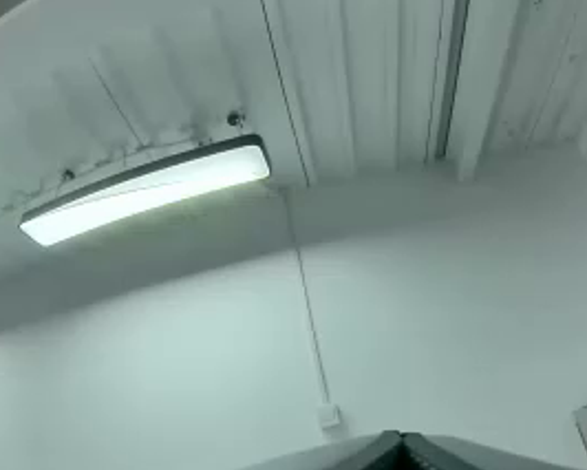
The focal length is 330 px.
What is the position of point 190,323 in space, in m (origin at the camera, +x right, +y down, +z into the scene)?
(-0.508, 0.416, 1.628)

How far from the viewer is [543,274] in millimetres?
1283

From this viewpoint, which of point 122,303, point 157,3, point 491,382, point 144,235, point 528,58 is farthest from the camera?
point 144,235

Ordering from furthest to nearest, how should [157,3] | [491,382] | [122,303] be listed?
[122,303] > [491,382] > [157,3]

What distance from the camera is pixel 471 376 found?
113.6 cm

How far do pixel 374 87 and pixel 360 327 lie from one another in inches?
43.61

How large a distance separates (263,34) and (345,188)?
2.981ft

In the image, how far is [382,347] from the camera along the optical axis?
131.4cm

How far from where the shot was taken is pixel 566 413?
0.92 metres

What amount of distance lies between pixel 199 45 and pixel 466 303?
155.5cm

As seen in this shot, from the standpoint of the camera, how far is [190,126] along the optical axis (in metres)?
1.57

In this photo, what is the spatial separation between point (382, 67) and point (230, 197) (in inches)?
42.05

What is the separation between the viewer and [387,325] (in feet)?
4.48

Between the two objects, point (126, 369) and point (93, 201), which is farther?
point (126, 369)

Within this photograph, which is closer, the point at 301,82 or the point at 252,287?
the point at 301,82

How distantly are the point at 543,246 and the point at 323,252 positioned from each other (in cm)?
114.4

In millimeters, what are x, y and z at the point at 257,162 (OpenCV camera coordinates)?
(-142, -277, 1310)

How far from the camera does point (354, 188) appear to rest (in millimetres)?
1859

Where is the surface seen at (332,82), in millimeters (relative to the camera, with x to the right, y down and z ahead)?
(148, -689, 1462)

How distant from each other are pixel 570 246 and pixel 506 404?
36.53 inches

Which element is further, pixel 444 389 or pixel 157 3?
pixel 444 389

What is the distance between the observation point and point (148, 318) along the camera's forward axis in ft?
5.59

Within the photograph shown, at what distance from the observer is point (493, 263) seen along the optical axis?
1.39 meters
